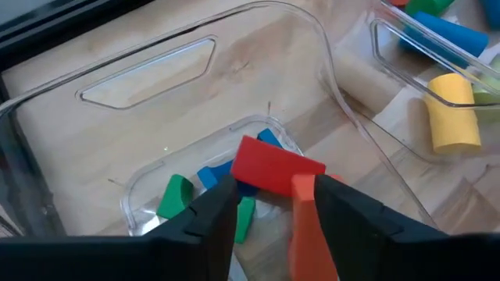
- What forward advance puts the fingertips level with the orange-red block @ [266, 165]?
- 1.7 in.
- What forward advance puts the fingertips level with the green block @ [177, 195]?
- 2.2 in.
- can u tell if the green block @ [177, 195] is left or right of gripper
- Left.
